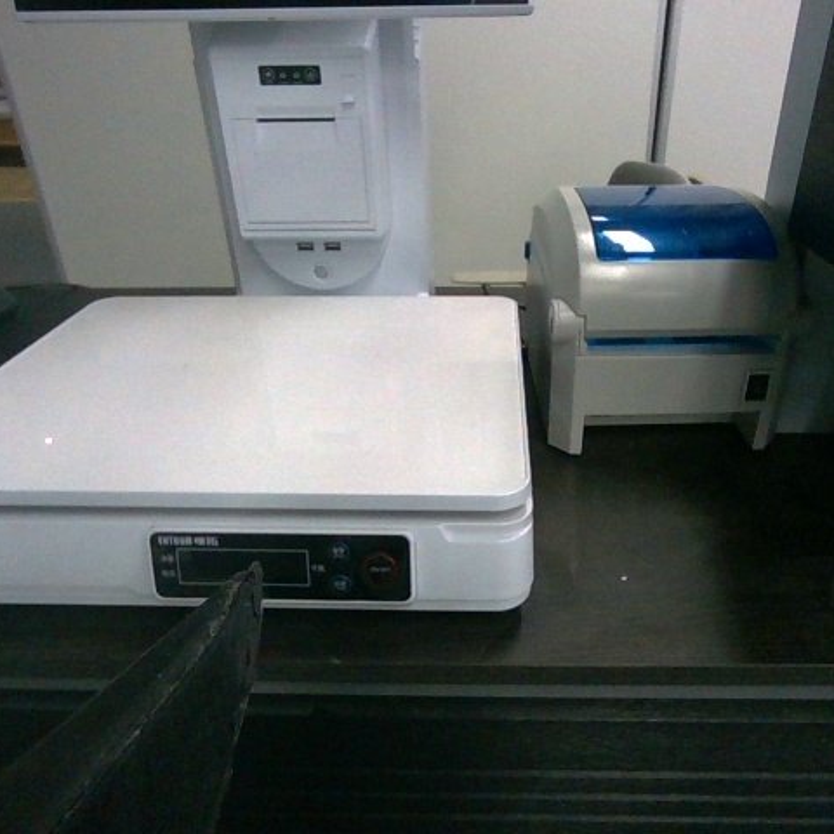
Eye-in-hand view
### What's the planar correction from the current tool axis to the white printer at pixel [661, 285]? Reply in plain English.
It's 109 mm to the right and 81 mm down.

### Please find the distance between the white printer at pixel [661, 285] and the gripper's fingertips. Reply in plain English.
It measures 407 mm.

